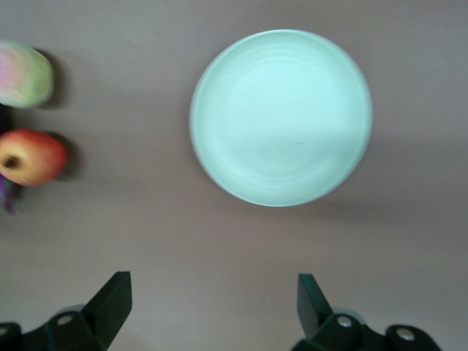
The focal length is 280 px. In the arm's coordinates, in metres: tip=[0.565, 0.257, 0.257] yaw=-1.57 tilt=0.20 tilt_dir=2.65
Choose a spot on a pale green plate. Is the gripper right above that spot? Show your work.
Pale green plate: at (281, 109)
Going straight down, the gripper lands at: (243, 167)
Gap right in the image ≈ 0.051 m
Gap up in the image ≈ 0.081 m
Image right, in the arm's axes = (cos(yaw), sin(yaw)) = (cos(-1.57), sin(-1.57)) = (0.001, -1.000)
Image up, in the arm's axes = (-sin(yaw), cos(yaw)) = (1.000, 0.001)
Move = gap right × image right + gap up × image up = 0.051 × (0.001, -1.000) + 0.081 × (1.000, 0.001) = (0.081, -0.051) m
Target = tip + move = (0.565, 0.257) + (0.081, -0.051) = (0.646, 0.206) m
Distance to move = √(0.081² + (-0.051)²) = 0.096 m
Lined up (within 0.02 m)? 0.096 ≥ 0.02, so no
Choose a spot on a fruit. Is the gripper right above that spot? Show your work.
Fruit: at (33, 157)
Going straight down, the gripper lands at: (243, 167)
Gap right in the image ≈ -0.273 m
Gap up in the image ≈ 0.025 m
Image right, in the arm's axes = (cos(yaw), sin(yaw)) = (cos(-1.57), sin(-1.57)) = (0.001, -1.000)
Image up, in the arm's axes = (-sin(yaw), cos(yaw)) = (1.000, 0.001)
Move = gap right × image right + gap up × image up = -0.273 × (0.001, -1.000) + 0.025 × (1.000, 0.001) = (0.025, 0.273) m
Target = tip + move = (0.565, 0.257) + (0.025, 0.273) = (0.590, 0.530) m
Distance to move = √(0.025² + 0.273²) = 0.274 m
Lined up (within 0.02 m)? 0.274 ≥ 0.02, so no
